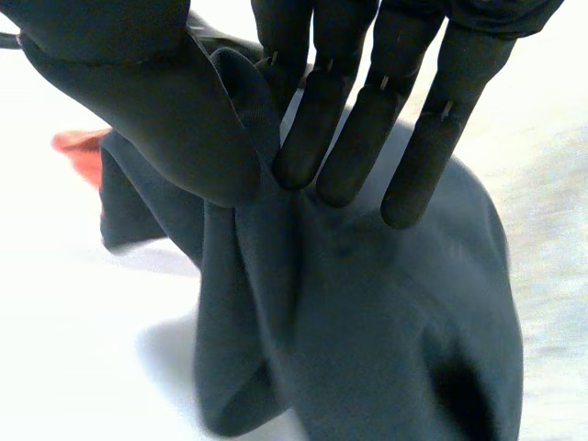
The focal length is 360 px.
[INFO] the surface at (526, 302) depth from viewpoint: 0.523 metres.
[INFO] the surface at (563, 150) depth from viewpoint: 0.526 metres.
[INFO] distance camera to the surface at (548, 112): 0.553 metres.
